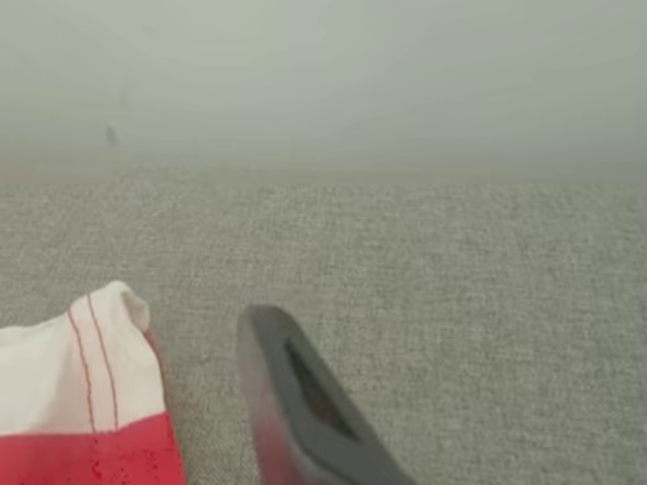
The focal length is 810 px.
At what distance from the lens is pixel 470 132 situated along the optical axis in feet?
1.285

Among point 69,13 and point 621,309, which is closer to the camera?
point 621,309

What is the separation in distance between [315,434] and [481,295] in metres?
0.137

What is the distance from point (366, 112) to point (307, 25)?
0.049 metres

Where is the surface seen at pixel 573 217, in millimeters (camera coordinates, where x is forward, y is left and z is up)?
(246, -66, 6)

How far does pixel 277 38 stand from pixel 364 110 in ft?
0.172

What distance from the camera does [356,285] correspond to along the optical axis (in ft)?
0.737

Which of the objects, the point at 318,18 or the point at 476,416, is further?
the point at 318,18

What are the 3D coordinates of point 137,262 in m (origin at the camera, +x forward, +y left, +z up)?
(0.233, 0.054, -0.005)

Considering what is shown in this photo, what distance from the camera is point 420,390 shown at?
0.637 feet

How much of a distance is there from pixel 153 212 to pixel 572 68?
0.199m

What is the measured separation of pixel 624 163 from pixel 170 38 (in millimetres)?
206

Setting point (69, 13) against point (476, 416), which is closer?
point (476, 416)

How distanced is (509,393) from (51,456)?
0.103 meters

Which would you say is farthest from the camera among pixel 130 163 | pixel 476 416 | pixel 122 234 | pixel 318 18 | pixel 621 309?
pixel 130 163

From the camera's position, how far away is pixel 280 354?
0.337ft

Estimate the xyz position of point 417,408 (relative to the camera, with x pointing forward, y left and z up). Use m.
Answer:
(0.190, -0.020, -0.037)

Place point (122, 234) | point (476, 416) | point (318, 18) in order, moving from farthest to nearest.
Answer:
point (318, 18), point (122, 234), point (476, 416)

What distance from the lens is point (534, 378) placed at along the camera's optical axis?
198 mm

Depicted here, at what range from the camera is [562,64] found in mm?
368

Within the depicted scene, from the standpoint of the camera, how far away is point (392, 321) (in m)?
0.214

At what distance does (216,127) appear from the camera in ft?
1.311

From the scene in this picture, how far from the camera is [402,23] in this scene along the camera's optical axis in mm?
361
